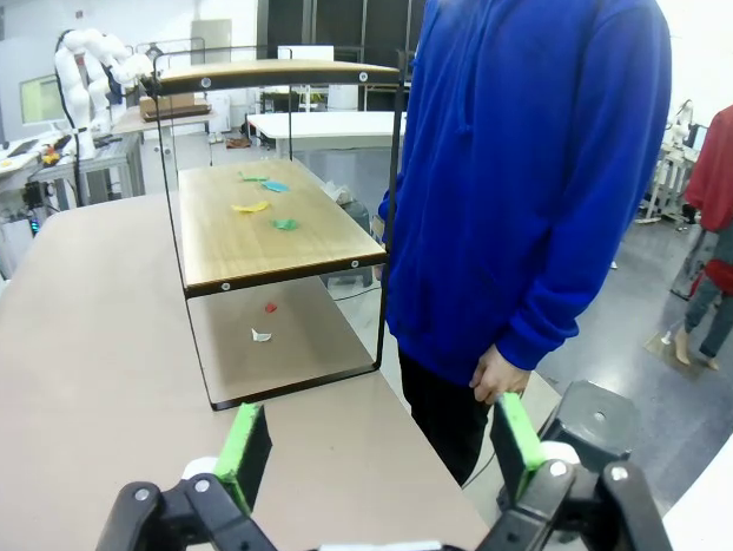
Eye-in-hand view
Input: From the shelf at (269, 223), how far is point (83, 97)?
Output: approximately 201.9 centimetres
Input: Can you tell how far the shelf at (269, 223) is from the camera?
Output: approximately 48.3 centimetres
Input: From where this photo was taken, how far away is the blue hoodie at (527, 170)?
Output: approximately 45.2 centimetres
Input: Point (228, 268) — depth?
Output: approximately 39.0 centimetres
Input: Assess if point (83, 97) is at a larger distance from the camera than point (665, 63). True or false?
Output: true
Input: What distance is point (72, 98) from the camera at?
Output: approximately 166.5 centimetres
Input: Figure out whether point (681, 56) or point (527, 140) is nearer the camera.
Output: point (527, 140)
